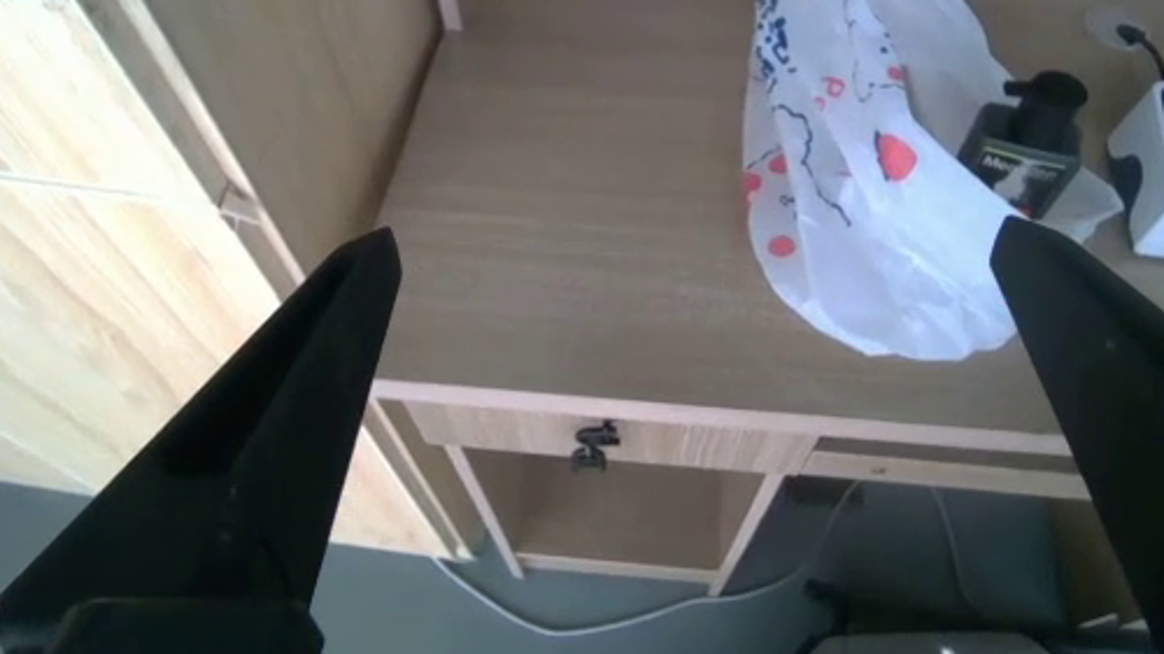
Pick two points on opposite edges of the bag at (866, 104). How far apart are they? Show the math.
Real span: about 16.8 cm
Opposite edges: (746, 107), (986, 102)
Span in the image = sqrt((986 - 746)^2 + (107 - 102)^2) = 240 px
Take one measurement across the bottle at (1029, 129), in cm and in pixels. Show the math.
Real span: about 5.7 cm
Opposite edges: (996, 102), (1077, 168)
Span in the image = sqrt((1077 - 996)^2 + (168 - 102)^2) = 104 px
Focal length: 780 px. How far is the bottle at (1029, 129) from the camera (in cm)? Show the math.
Distance from the camera = focal length * real span / span in the image = 780 * 5.7 / 104 = 42.8 cm
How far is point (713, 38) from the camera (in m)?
0.62
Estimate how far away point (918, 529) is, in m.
1.05
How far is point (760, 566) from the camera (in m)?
1.02
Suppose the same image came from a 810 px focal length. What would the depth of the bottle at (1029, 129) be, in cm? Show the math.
Distance from the camera = focal length * real span / span in the image = 810 * 5.7 / 104 = 44.4 cm
